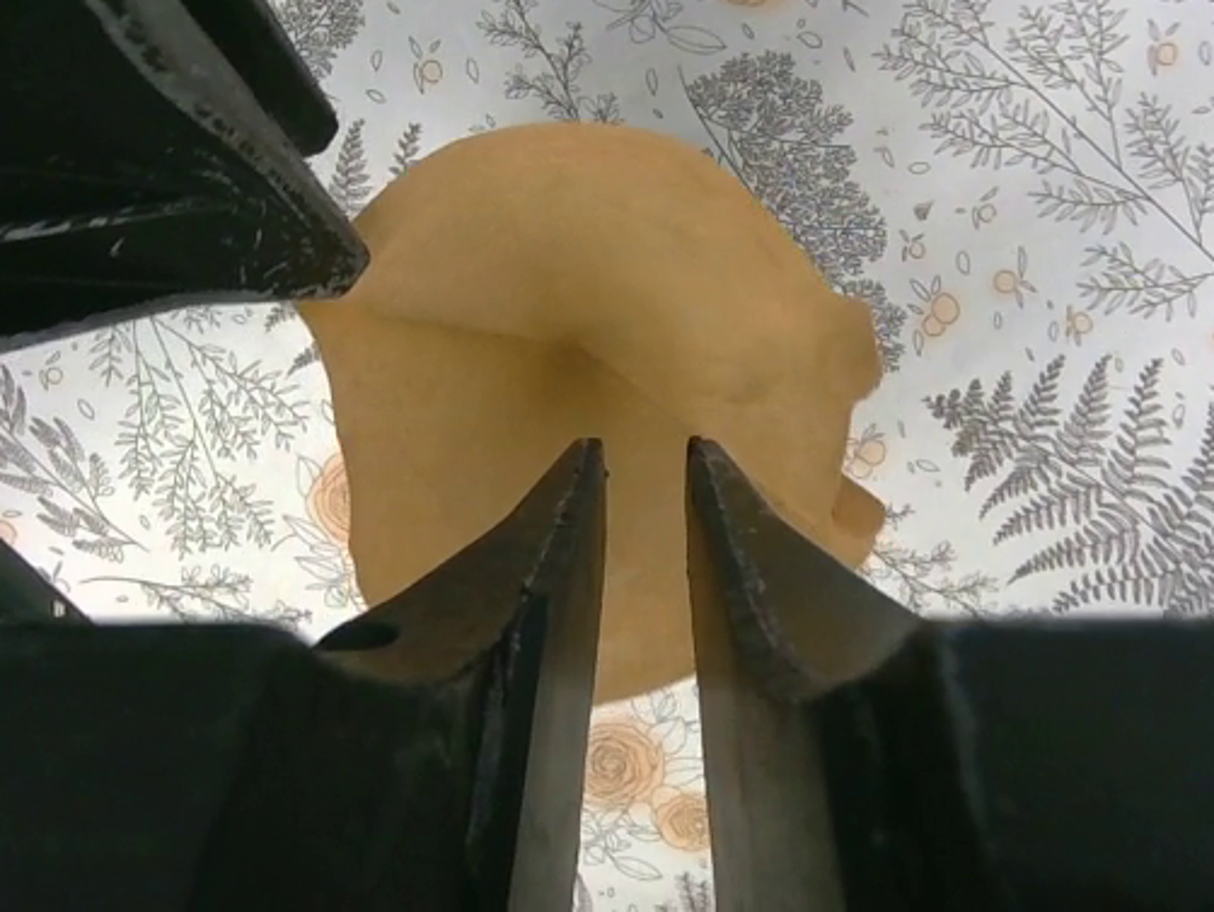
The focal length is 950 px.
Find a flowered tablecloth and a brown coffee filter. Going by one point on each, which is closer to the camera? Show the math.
Flowered tablecloth: pixel (1125, 44), depth ~ 33.3 cm
Brown coffee filter: pixel (591, 269), depth ~ 18.6 cm
Depths: 18.6 < 33.3
Answer: brown coffee filter
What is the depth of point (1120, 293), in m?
0.350
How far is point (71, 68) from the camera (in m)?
0.097
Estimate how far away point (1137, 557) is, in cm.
37.0
